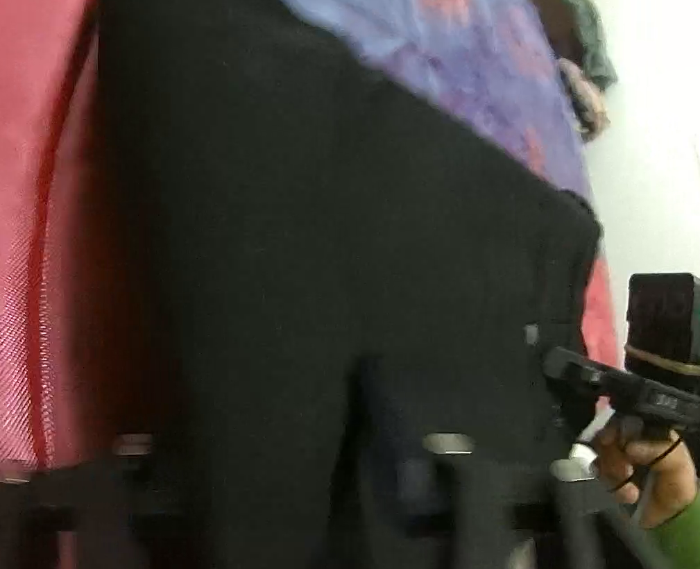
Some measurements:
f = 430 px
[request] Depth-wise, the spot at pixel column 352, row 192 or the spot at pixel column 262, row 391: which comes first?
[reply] the spot at pixel column 262, row 391
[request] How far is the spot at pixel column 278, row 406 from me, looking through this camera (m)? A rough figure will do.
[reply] about 0.10m
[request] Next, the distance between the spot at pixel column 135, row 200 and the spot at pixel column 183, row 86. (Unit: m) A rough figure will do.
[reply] about 0.03m
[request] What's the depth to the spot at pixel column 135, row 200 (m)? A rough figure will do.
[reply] about 0.10m
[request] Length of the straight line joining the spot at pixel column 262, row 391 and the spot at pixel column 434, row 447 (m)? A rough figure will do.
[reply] about 0.04m
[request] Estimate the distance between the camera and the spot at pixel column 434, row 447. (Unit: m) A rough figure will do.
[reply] about 0.09m
